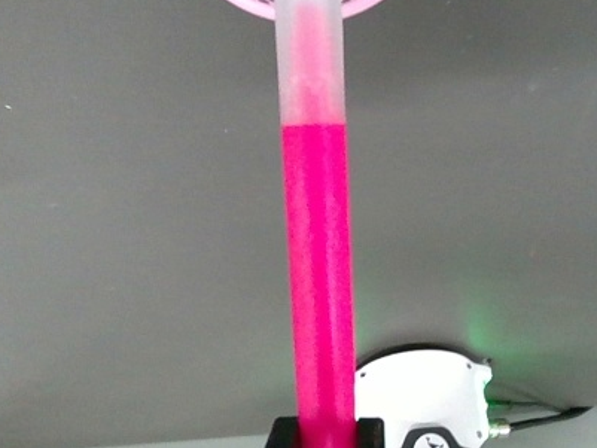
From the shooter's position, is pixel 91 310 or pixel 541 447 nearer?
pixel 91 310

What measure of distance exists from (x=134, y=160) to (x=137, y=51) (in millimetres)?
88

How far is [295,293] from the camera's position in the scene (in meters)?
0.140

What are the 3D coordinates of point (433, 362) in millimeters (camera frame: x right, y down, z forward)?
(149, 152, 613)

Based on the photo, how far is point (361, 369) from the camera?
0.647 m

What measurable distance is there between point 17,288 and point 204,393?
27.7 cm

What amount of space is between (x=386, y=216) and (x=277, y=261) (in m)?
0.105

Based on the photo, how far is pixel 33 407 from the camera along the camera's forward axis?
2.405 feet

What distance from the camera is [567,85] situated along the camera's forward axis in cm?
35.6

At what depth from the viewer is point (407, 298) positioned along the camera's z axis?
555mm

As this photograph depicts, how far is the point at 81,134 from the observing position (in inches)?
15.41

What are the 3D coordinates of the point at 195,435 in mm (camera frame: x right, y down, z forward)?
(-146, 305, 834)

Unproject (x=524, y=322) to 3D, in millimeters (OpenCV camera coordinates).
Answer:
(246, 107, 598)

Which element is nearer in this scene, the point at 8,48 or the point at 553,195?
the point at 8,48

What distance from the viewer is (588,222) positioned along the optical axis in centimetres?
46.4

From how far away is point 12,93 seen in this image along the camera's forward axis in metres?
0.366

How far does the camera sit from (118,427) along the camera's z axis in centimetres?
79.9

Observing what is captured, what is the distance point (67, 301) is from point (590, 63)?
1.544ft

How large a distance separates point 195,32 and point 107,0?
46 mm

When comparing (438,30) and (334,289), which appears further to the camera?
(438,30)

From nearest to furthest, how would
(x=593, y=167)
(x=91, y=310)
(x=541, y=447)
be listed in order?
(x=593, y=167) < (x=91, y=310) < (x=541, y=447)

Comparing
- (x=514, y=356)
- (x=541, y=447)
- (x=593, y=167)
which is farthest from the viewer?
(x=541, y=447)

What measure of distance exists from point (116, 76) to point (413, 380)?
424 mm
